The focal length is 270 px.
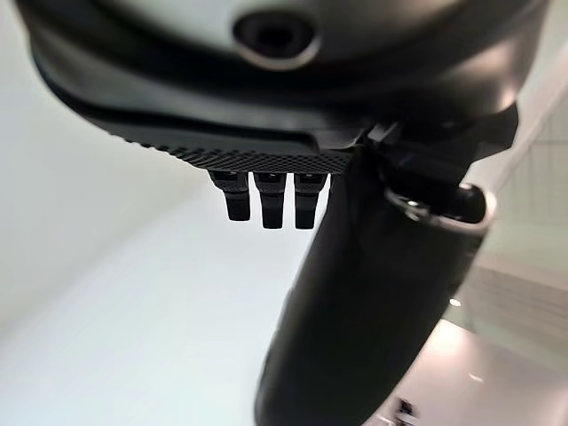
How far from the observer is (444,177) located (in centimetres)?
6.0

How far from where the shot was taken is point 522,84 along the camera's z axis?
5.4cm

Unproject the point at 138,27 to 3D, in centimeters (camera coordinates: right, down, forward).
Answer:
(-2.5, -3.1, 4.2)

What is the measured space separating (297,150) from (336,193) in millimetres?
16

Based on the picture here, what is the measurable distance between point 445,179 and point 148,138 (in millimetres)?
68

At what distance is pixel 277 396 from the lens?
80 mm

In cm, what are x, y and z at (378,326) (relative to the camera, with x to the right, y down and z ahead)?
(1.9, 2.4, 6.4)

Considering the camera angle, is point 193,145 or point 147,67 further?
point 193,145

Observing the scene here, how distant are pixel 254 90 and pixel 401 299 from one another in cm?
5.4

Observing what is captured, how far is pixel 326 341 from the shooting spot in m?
0.068

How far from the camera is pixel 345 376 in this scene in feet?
0.236

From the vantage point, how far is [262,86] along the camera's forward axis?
5.0 centimetres

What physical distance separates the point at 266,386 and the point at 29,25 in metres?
0.097

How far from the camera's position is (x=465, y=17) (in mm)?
42

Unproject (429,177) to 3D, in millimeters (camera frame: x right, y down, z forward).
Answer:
(30, -10, 61)

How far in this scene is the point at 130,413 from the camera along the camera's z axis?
47.0cm

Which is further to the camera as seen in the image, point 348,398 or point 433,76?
point 348,398

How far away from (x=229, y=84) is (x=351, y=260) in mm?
44

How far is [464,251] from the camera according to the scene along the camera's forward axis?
56 millimetres
